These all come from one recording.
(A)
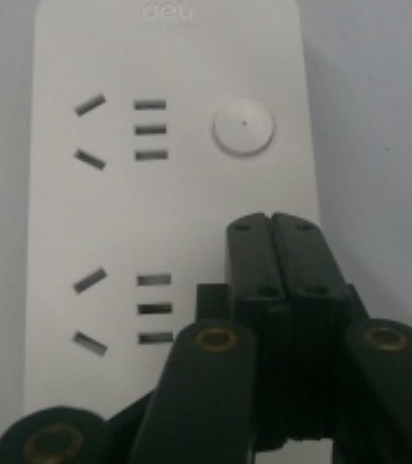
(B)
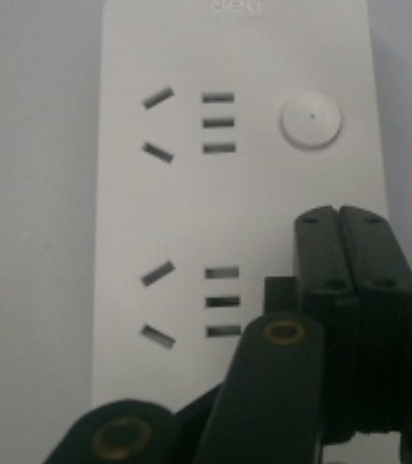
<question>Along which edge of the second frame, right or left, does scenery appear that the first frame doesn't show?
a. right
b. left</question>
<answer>b</answer>
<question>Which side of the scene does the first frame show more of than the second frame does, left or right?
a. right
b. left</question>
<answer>a</answer>
